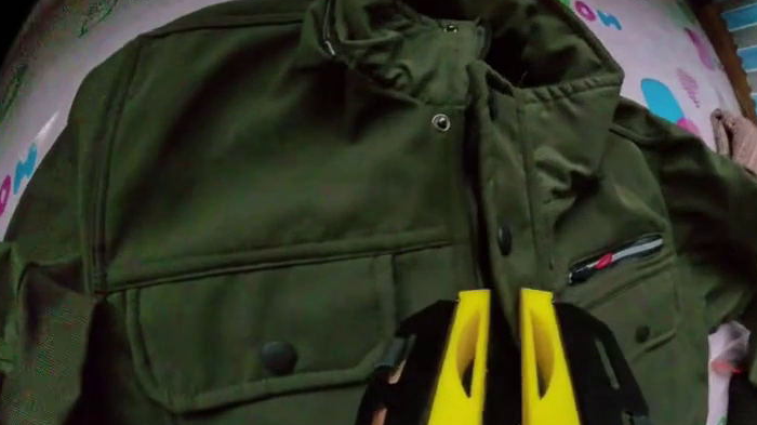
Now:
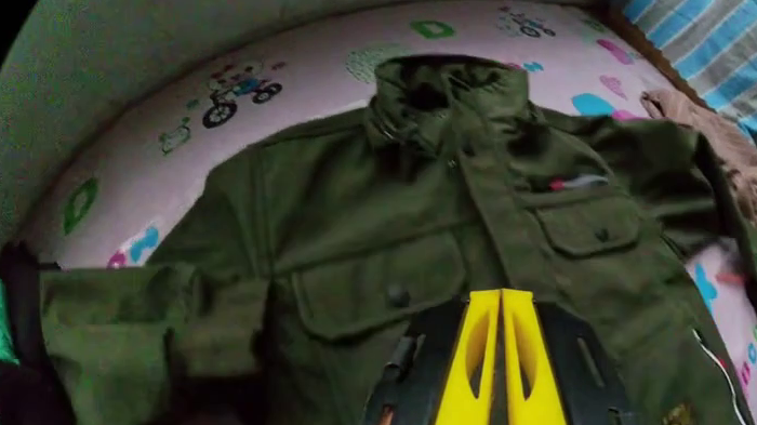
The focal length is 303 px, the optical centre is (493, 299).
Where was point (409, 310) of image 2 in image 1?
[293, 381]
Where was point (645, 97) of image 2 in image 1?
[716, 115]
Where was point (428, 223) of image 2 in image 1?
[358, 231]
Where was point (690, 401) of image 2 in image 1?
out of view
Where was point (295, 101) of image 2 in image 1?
out of view
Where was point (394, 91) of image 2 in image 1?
out of view
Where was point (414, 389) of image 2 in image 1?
on the gripper
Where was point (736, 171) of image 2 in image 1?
out of view
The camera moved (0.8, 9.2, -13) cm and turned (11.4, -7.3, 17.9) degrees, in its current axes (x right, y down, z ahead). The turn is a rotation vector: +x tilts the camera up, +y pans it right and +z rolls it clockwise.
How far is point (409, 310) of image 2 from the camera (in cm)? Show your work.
Same point in image 1: (293, 381)
Lens distortion: too large to triangulate
Estimated depth: about 26.4 cm
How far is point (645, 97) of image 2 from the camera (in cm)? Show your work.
Same point in image 1: (716, 115)
Lens distortion: too large to triangulate
Estimated depth: about 58.7 cm
